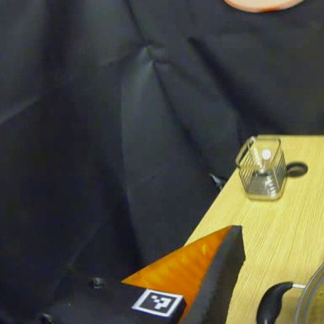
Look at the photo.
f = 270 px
Can you tell me whether the spot at column 234, row 116 or the spot at column 68, row 139 is closer to the camera? Answer: the spot at column 68, row 139
Distance to the spot at column 110, row 155 exceeds distance to the spot at column 248, row 217 by how much? Round it. Answer: 25 centimetres
From where the camera sits, does the spot at column 308, row 237 lie nearer than the spot at column 131, row 8? Write 1 for yes and 0 for no. Answer: 1
At what distance from the camera does the spot at column 316, row 140 appear? Round it. Answer: 60 centimetres
Estimate the distance that separates the spot at column 131, row 8 and the spot at column 234, row 116. Round it. Answer: 52 centimetres
Distance between the spot at column 308, row 237 and the spot at column 68, row 139 please
Round it. Answer: 59 centimetres
